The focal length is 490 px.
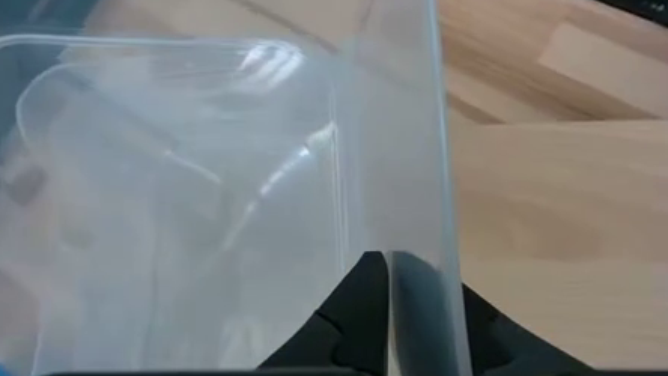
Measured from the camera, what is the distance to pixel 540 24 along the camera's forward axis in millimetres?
306

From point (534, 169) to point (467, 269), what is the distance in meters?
0.062

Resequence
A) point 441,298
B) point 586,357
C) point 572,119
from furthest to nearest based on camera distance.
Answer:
1. point 572,119
2. point 586,357
3. point 441,298

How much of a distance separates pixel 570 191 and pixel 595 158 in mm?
21

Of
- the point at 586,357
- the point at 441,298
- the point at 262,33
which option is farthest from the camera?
the point at 262,33

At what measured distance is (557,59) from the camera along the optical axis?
0.298 metres

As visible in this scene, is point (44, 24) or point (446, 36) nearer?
point (446, 36)

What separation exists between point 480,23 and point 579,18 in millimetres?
60

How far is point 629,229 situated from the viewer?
0.230 meters

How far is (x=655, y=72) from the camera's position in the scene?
11.11 inches

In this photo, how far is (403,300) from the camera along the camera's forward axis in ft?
0.297

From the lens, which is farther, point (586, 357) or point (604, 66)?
point (604, 66)

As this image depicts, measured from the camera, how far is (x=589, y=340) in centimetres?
22.4

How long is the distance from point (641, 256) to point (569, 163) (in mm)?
55

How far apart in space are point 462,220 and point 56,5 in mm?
375

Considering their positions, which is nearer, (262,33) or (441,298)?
(441,298)

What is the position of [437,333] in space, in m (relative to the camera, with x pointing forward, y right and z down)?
(0.072, 0.015, 0.022)

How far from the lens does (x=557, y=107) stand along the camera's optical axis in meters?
0.291

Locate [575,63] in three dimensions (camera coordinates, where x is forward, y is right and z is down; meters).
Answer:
(0.295, 0.148, -0.076)

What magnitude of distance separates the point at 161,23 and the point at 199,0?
3.4 cm

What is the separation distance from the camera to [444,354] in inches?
2.70

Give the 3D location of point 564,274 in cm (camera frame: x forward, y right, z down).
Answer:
(23.2, 11.2, 4.2)

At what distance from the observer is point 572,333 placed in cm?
22.6
